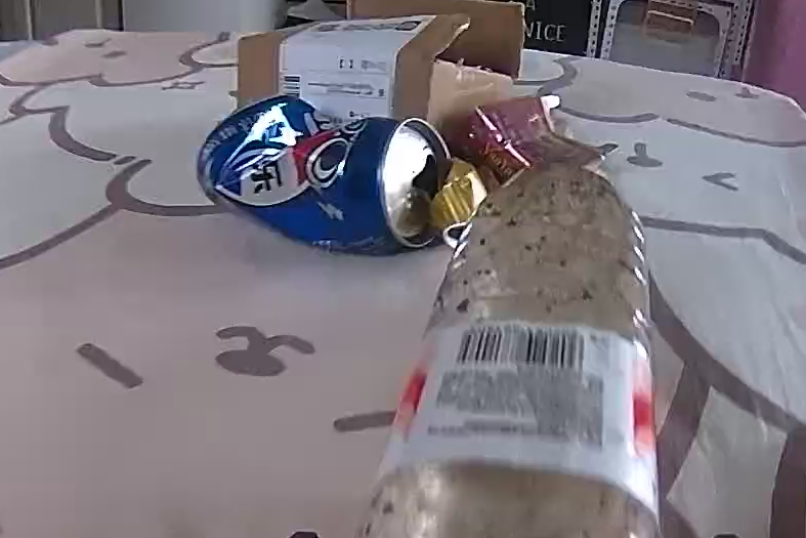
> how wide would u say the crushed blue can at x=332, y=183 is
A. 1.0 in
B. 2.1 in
B.
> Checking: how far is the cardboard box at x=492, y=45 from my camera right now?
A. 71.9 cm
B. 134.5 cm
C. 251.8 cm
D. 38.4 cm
D.
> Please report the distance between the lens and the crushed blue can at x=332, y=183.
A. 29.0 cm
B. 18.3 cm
A.
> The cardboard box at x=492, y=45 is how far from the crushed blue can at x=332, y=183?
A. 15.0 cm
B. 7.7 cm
A.
